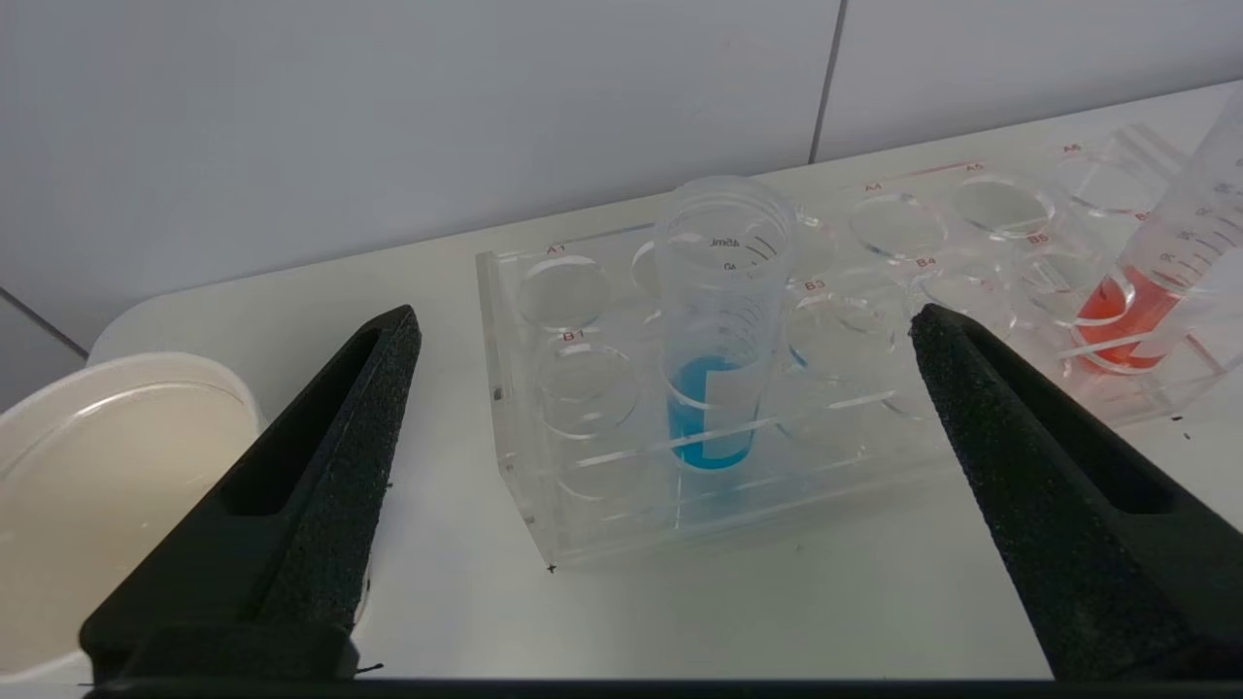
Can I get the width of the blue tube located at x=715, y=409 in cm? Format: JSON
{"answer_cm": 3.0}

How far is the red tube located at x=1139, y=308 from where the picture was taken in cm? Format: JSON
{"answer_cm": 19.2}

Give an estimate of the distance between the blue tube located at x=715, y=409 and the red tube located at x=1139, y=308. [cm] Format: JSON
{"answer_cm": 14.0}

